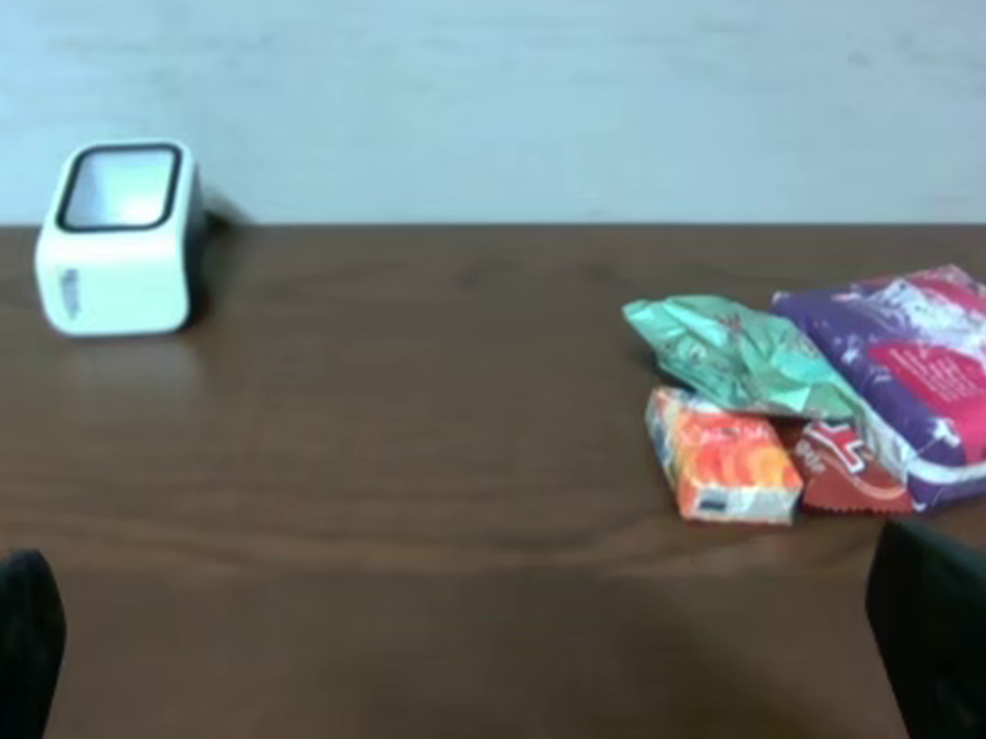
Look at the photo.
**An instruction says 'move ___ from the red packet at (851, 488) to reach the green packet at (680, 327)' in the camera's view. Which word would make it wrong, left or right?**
Right

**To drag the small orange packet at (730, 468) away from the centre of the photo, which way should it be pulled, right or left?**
Right

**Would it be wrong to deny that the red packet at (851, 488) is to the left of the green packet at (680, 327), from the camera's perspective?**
No

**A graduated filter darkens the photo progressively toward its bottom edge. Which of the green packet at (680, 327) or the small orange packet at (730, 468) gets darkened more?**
The small orange packet

